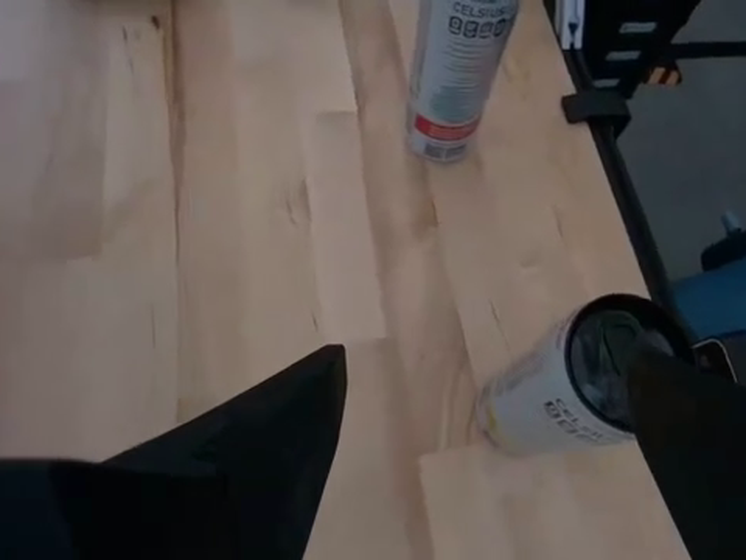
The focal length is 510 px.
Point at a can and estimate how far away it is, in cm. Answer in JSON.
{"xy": [552, 406], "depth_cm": 20.4}
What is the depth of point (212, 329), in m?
0.325
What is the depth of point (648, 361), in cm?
9.6
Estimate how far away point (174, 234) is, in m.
0.344
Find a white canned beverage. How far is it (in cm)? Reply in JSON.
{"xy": [465, 25], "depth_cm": 27.4}
